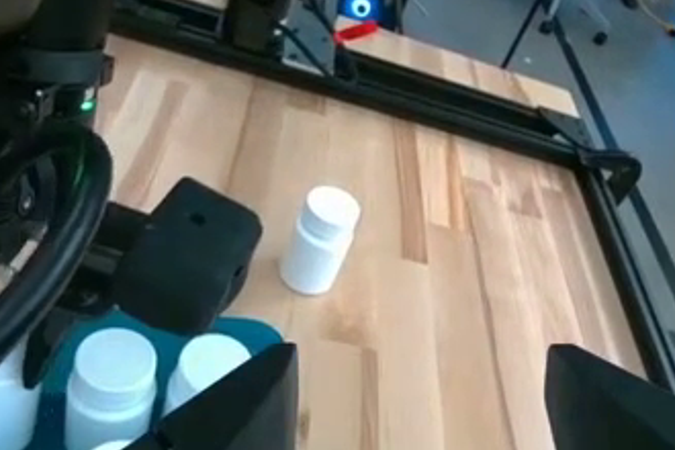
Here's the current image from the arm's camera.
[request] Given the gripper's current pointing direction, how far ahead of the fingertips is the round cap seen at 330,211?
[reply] 12.6 in
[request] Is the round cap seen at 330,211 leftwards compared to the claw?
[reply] Yes
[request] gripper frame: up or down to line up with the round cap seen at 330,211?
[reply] Down
